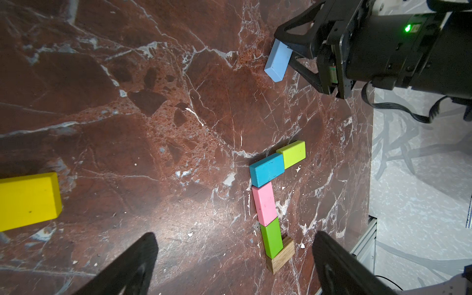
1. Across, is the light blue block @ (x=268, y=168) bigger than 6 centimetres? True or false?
False.
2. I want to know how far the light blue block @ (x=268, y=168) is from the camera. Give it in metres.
Estimated at 0.247 metres.
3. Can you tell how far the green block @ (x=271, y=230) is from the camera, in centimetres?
Roughly 26.3 centimetres from the viewpoint.
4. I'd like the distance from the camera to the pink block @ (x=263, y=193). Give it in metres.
Estimated at 0.245 metres.
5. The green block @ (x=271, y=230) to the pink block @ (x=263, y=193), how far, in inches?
It's about 2.6 inches.
